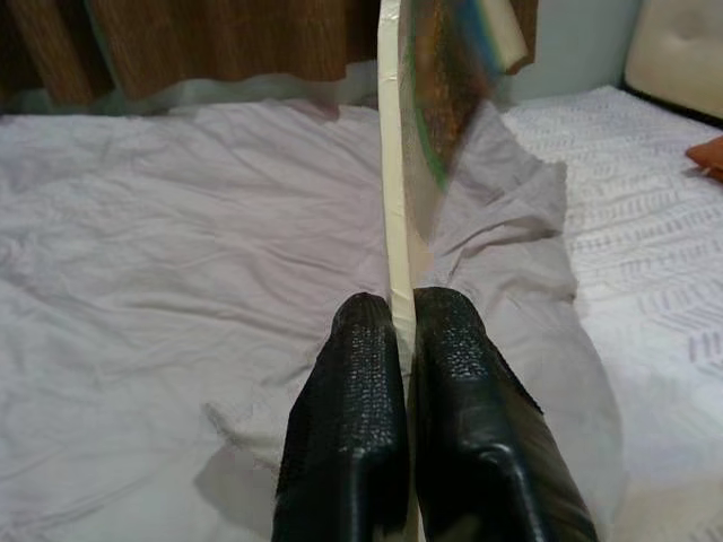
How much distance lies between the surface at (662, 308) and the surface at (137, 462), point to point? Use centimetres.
~59.1 centimetres
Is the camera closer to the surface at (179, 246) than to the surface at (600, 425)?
No
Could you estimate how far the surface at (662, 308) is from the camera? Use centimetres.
~55.3 centimetres
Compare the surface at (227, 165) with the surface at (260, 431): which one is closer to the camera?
The surface at (260, 431)
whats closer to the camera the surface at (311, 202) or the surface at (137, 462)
The surface at (137, 462)
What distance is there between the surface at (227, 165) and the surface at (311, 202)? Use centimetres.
~21.2 centimetres
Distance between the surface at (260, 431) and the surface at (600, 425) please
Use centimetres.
~26.8 centimetres
